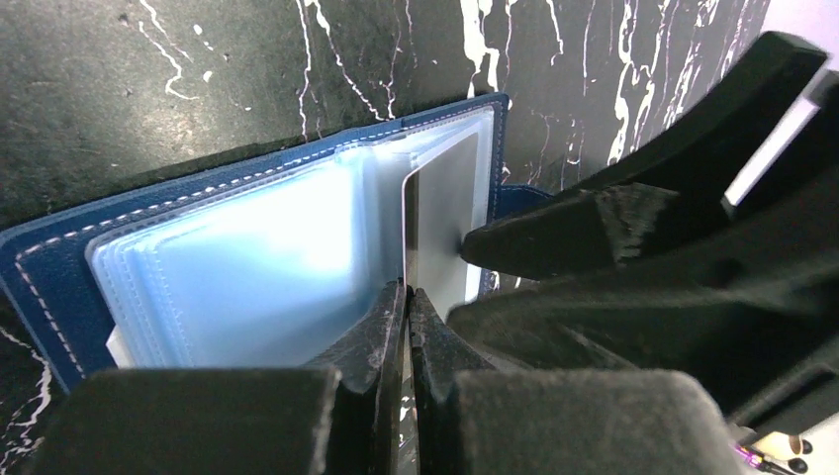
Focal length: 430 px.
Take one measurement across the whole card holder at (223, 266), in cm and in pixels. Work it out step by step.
Physical size ≈ 18.1 cm
Edges: (28, 330), (530, 189)
Size in pixels = √((530 − 28)² + (330 − 189)²) = 521 px
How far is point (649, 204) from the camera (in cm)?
14.6
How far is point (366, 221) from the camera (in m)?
0.14
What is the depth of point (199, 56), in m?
0.09
